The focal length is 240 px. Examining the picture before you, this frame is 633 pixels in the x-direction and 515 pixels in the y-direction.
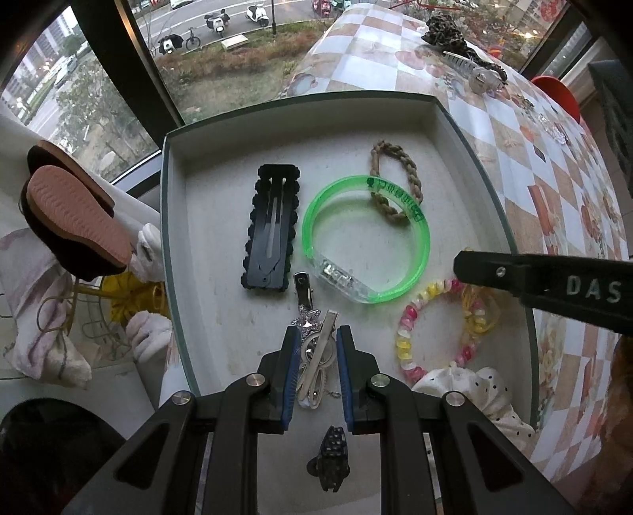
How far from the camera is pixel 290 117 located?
0.15 meters

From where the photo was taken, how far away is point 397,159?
6.54 inches

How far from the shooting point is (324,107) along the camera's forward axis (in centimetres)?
14.6

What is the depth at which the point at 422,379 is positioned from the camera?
122 millimetres

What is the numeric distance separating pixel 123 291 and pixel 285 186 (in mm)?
714

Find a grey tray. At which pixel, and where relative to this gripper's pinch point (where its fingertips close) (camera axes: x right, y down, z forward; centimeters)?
(206,237), offset (-7.3, -5.6, 1.6)

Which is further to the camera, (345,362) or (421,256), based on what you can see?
(421,256)

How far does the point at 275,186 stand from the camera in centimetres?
14.6

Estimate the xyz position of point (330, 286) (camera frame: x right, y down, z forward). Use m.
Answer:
(0.007, 0.009, 0.144)

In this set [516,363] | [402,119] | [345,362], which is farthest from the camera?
[402,119]

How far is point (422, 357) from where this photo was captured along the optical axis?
0.14 metres

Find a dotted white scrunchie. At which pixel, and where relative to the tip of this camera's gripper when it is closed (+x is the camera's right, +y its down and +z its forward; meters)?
(474,391), offset (0.090, 0.035, -0.023)

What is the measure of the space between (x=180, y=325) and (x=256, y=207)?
82mm

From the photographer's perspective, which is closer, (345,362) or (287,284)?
(345,362)

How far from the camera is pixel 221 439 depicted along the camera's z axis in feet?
0.17

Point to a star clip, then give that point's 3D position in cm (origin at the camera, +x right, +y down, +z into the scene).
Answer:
(304, 305), at (-0.8, 1.9, 13.4)

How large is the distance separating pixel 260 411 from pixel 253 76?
1771 mm

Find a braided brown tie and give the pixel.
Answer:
(395,182)

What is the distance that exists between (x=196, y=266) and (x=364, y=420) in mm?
130

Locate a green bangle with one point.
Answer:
(364, 237)

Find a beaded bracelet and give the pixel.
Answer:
(411, 340)

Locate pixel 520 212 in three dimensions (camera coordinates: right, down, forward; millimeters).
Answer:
(200, -58, 176)

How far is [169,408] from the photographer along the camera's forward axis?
60 millimetres
